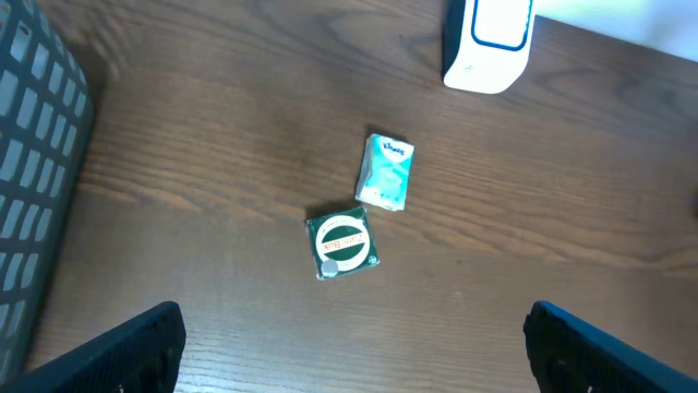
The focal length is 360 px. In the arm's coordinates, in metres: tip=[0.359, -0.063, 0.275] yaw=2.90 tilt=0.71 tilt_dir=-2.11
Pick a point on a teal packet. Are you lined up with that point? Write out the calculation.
Teal packet: pixel (386, 165)
Spot straight below the gripper: (282, 287)
Offset right in the image ≈ 0.101 m
Offset up in the image ≈ 0.129 m
Image right, in the arm's axes = (cos(yaw), sin(yaw)) = (cos(2.90), sin(2.90)) = (-0.971, 0.239)
Image up, in the arm's axes = (-sin(yaw), cos(yaw)) = (-0.239, -0.971)
Move = offset right · image right + offset up · image up = 0.101 · (-0.971, 0.239) + 0.129 · (-0.239, -0.971) = (-0.129, -0.101) m
Goal = tip + move = (0.359, -0.063) + (-0.129, -0.101) = (0.230, -0.164) m
Distance to move = √((-0.129)² + (-0.101)²) = 0.164 m
Lined up (within 0.02 m)? 0.164 ≥ 0.02, so no
